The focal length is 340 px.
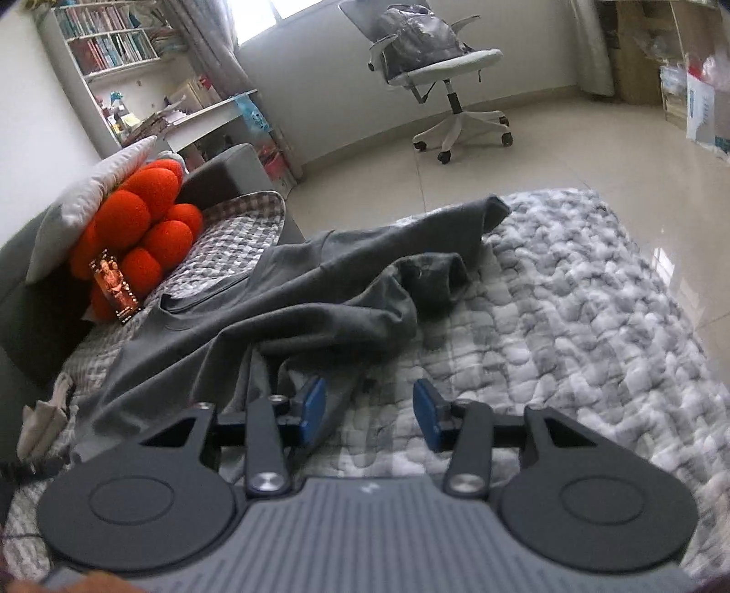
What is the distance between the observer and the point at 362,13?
127.2cm

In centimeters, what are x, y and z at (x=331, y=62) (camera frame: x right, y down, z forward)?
(-23.2, -156.4, 177.6)

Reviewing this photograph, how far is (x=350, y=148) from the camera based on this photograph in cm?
213.8

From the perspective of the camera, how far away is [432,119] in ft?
6.455

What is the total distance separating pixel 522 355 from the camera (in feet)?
0.626

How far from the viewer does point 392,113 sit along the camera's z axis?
199.5cm

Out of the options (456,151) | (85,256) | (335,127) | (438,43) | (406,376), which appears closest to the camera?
(406,376)

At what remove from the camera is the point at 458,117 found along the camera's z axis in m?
1.518

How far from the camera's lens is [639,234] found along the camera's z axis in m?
0.713

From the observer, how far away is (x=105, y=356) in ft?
1.663

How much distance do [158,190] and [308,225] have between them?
0.968 meters

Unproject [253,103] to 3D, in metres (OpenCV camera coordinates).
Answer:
(-0.733, -1.298, 1.817)

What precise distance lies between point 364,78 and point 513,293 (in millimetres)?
2176

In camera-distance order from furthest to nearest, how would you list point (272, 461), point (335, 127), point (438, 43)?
1. point (335, 127)
2. point (438, 43)
3. point (272, 461)

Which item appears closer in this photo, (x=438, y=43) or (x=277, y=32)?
(x=438, y=43)

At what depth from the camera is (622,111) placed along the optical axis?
1338 mm

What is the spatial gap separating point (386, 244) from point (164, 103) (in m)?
2.190

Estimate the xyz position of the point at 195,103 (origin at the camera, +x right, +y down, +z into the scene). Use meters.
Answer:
(-1.017, -1.185, 1.549)

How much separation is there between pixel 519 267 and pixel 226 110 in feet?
6.004

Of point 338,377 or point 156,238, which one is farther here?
point 156,238

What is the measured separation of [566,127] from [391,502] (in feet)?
6.295

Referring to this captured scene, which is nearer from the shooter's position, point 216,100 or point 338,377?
point 338,377

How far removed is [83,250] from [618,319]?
873mm
